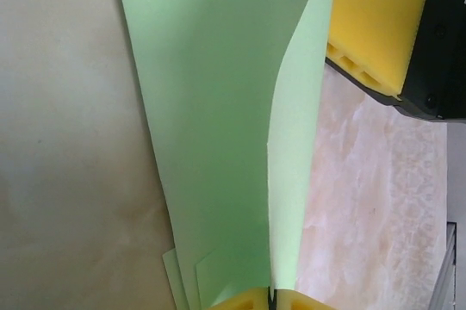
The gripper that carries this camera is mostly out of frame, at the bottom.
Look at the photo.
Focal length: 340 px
the green paper at (169, 257) gripper-relative location ... Left: 2.8 centimetres; up: 1.4 centimetres; forward: 0.3 centimetres
